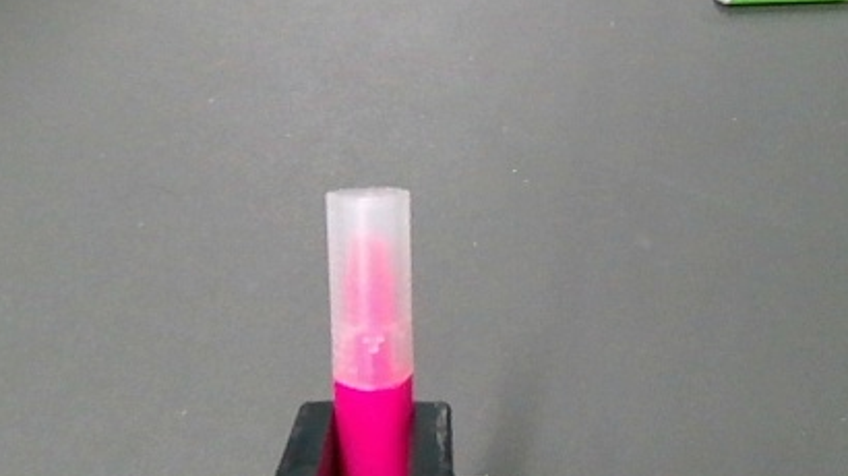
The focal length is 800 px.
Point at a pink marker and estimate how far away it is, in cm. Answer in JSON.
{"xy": [365, 218], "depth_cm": 15.0}
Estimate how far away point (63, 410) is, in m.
0.302
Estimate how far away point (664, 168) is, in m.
0.419
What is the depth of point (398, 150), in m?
0.403
